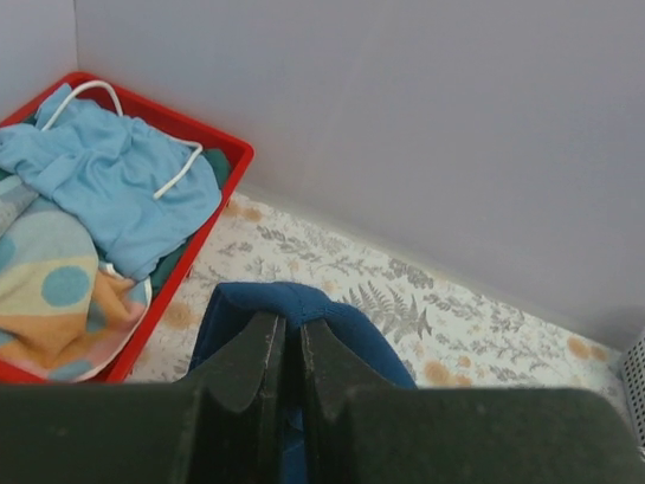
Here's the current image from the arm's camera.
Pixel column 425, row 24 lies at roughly 54 cm from the camera.
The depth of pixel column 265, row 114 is 66 cm.
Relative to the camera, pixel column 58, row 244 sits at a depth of 46 cm.
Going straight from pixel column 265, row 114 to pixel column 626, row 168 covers 48 cm.
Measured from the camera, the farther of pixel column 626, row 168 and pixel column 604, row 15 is pixel column 626, row 168.
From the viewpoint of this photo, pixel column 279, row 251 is 68 cm away.
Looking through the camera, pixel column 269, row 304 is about 13 cm away.
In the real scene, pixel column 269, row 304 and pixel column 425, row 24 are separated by 51 cm, point to point.
